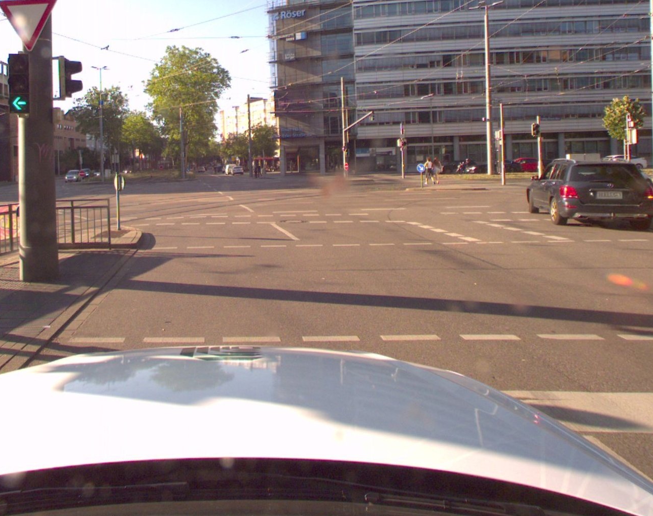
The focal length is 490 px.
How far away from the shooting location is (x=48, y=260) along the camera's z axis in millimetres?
6346

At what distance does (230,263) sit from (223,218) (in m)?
7.00

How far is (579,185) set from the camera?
1269 centimetres

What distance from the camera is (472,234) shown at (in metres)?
11.6

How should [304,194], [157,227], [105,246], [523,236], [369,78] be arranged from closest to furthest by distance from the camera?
[105,246]
[523,236]
[157,227]
[304,194]
[369,78]

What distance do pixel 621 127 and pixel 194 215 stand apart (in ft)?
134

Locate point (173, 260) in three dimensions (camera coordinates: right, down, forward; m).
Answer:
(-2.52, 0.10, 7.94)

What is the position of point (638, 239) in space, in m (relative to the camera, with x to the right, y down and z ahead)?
(5.84, -0.50, 11.29)

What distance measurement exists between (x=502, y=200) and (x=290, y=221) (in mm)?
10052

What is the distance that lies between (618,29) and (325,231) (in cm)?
6547

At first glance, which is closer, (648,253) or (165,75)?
(648,253)

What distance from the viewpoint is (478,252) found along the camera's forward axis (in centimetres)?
933

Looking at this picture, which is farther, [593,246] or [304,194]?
[304,194]

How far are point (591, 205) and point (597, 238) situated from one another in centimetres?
150

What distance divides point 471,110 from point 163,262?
2313 inches

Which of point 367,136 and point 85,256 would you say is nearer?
point 85,256

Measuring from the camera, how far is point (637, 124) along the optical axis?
42.0 m

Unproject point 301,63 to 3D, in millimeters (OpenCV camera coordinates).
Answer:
(-3090, -24150, 60448)

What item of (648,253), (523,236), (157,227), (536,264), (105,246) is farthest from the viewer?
(157,227)

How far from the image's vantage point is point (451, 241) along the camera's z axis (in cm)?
1067

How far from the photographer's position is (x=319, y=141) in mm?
61909

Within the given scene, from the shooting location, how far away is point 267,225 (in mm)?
12761

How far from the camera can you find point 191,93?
60.2 metres
